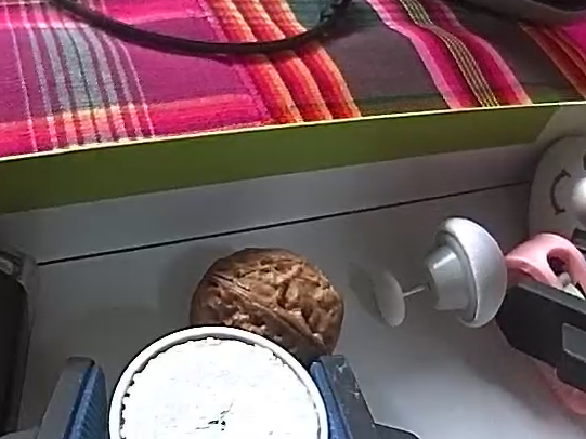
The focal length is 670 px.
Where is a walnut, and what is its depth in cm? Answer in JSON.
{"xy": [272, 292], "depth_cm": 12.4}
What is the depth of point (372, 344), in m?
0.147
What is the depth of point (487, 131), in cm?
16.0
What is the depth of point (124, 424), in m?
0.096
